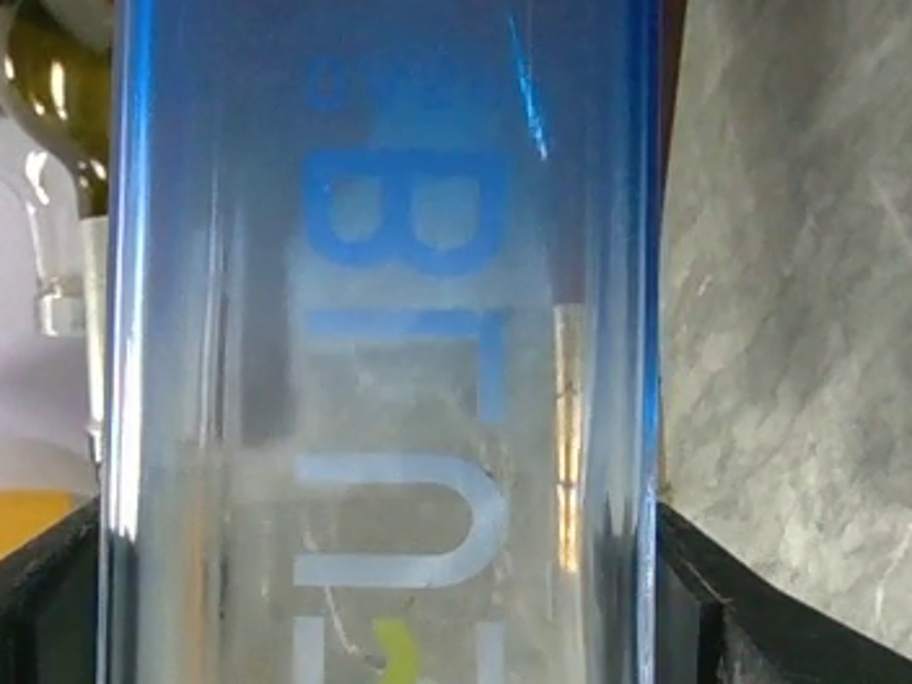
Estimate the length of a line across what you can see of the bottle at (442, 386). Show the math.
True size ≈ 5.7 cm
Endpoints: (113, 383), (652, 388)
Size in pixels = √((652 − 113)² + (388 − 383)²) = 539 px
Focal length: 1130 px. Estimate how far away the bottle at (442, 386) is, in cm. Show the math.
Depth = focal length × true size / size in pixels = 1130 × 5.7 / 539 = 11.9 cm
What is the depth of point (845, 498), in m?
0.279
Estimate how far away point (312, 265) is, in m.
0.119
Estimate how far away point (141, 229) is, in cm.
12.1
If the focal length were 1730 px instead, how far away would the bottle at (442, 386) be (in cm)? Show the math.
Depth = focal length × true size / size in pixels = 1730 × 5.7 / 539 = 18.3 cm
